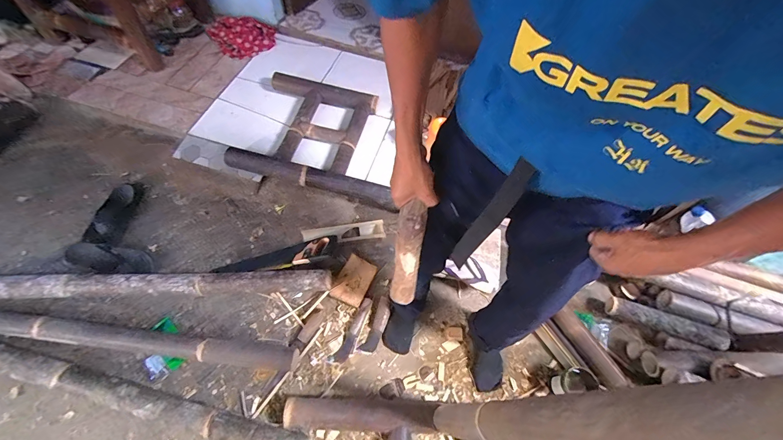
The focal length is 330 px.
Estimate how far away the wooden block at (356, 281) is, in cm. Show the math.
Edges: (364, 259), (341, 302)
True size ≈ 17.4 cm
Size in pixels = √((364 − 341)² + (302 − 259)²) = 49 px
Depth = focal length × true size / size in pixels = 330 × 17.4 / 49 = 117.2 cm
